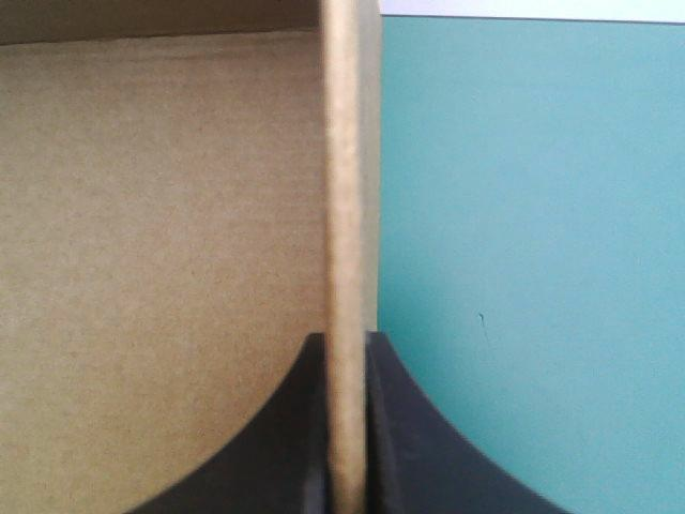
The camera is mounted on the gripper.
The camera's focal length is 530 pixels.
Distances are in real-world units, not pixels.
Any idea how far point (632, 115) is from point (50, 129)?
33.1 cm
Looking at this photo, what's the depth of point (545, 243)?
32.7 cm
How far does the camera sit from point (216, 299)?
17.2 cm
